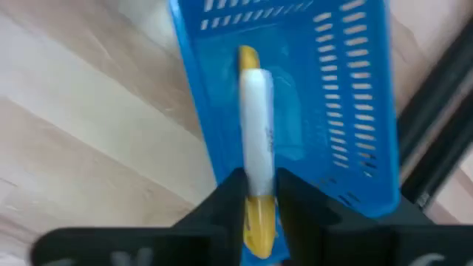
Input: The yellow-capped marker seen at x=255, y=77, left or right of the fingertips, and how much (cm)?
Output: left 0.4 cm
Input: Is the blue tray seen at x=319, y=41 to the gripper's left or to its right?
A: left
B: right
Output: B
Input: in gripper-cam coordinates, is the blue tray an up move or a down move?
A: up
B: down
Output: A
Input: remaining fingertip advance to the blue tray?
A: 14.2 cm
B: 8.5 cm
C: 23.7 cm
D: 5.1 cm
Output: B
